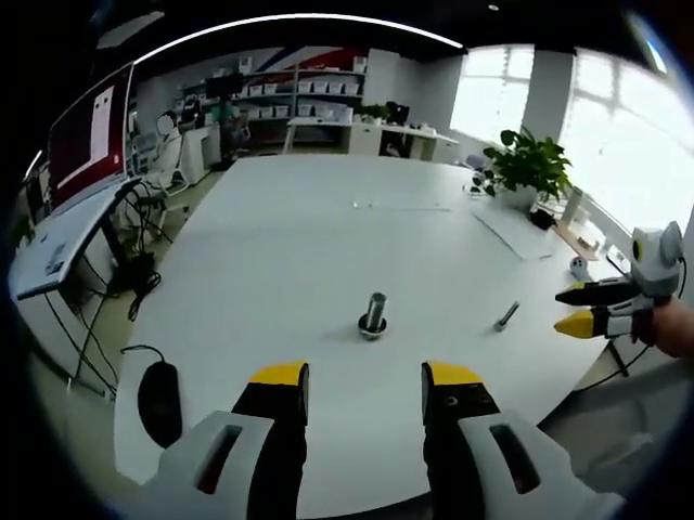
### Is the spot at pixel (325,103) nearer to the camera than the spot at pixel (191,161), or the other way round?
The spot at pixel (191,161).

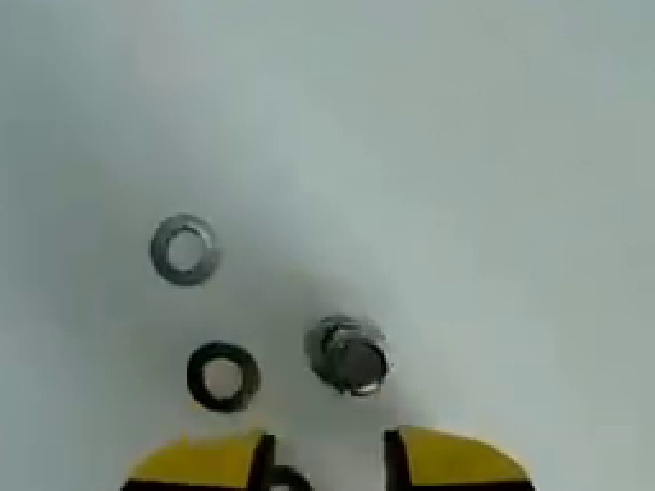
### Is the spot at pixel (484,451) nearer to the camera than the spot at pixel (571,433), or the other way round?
The spot at pixel (484,451).

